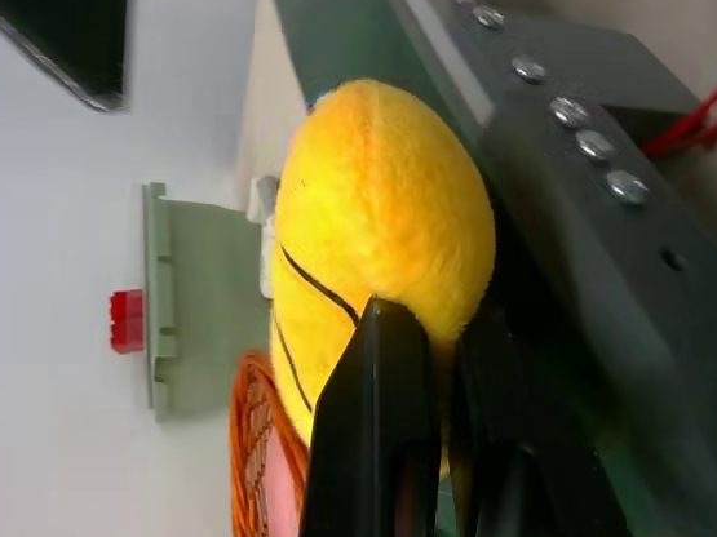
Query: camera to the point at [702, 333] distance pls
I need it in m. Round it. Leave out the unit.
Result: 0.07
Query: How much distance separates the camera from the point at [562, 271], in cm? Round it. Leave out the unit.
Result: 9
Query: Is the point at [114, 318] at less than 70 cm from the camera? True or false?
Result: true
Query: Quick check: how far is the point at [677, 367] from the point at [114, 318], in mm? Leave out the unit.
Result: 592
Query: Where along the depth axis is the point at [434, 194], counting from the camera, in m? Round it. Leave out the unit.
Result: 0.08
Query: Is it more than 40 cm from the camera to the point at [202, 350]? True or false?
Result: true
